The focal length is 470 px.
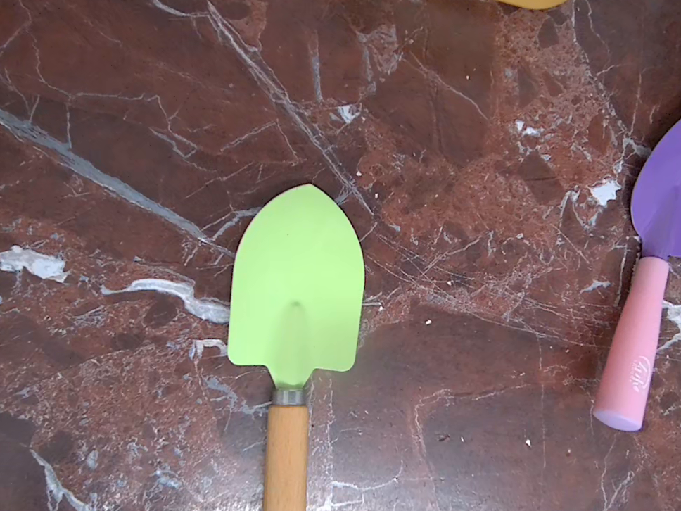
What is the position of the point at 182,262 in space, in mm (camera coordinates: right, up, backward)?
(-86, -5, -261)

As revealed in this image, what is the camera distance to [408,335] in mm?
279

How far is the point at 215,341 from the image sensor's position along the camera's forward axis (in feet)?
0.859

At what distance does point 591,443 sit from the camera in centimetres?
29.4

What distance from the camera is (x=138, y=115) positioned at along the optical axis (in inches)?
10.28

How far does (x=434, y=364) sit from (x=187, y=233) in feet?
0.521

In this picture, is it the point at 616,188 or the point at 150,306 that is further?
the point at 616,188

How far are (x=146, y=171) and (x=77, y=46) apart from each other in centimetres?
6.8

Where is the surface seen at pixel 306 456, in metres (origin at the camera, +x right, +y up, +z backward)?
(-0.018, -0.101, -0.247)

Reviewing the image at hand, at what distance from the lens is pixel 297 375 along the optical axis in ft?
0.856

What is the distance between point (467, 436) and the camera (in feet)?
0.925

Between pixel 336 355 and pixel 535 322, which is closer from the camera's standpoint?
pixel 336 355

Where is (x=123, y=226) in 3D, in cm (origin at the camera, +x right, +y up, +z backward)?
(-11.5, 1.4, -25.7)

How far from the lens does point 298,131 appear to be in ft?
0.899

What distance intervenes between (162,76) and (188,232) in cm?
7.9

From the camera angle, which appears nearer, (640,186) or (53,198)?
(53,198)

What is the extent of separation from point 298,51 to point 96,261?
0.505ft

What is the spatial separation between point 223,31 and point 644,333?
291 millimetres

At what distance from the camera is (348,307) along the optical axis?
26.9cm

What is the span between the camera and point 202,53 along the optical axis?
0.268 meters

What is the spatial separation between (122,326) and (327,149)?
0.473 feet
